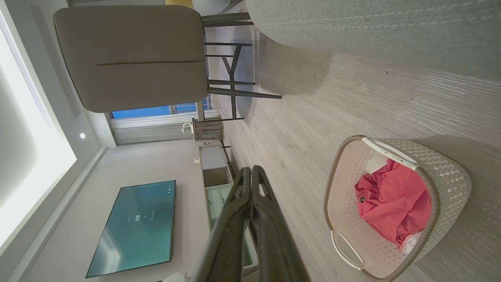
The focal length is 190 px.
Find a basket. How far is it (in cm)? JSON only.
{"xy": [364, 249], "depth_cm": 45.5}
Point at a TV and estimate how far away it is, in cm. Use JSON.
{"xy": [134, 245], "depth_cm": 174.6}
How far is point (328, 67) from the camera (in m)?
0.674
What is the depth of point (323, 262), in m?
0.843
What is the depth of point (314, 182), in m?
0.846
